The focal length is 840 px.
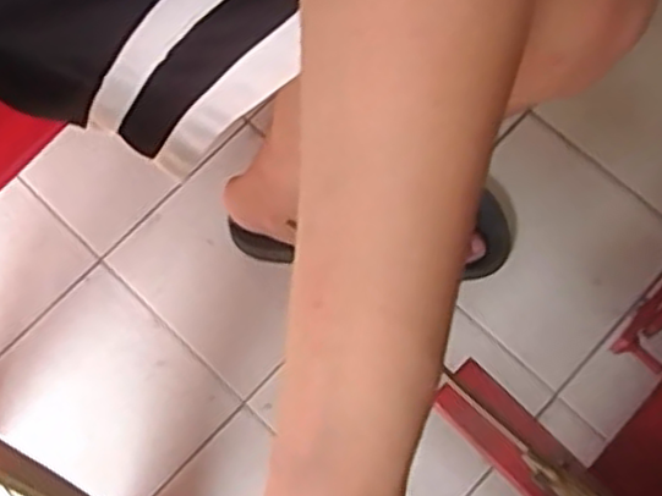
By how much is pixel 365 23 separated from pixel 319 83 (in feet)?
0.084

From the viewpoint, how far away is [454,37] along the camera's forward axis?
25.2 centimetres

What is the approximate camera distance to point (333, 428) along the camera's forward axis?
261 millimetres

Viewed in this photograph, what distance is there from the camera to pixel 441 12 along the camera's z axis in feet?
0.824

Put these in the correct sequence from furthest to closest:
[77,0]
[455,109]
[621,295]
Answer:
[621,295] > [77,0] > [455,109]

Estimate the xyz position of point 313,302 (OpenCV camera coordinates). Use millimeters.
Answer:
(-6, 18, 272)

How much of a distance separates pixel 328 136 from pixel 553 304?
532 mm

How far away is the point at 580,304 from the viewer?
74.8 centimetres

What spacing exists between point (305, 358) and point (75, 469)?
1.810 feet

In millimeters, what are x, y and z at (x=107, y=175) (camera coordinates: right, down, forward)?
(-223, -73, 836)

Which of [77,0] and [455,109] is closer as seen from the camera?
[455,109]

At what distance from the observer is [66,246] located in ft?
2.683

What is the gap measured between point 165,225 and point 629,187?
44.8cm

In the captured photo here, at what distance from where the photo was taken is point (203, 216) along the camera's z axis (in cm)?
81.2

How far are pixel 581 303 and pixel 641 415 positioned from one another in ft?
0.585

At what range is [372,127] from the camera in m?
0.260

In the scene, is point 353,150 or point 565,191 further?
point 565,191

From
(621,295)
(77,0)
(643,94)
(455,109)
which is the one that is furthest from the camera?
(643,94)

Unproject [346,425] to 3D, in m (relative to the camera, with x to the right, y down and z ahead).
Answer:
(0.005, 0.055, 0.260)

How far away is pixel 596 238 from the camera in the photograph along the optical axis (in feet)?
2.543

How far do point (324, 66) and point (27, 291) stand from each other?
1.992 feet

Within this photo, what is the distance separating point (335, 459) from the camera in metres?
0.257
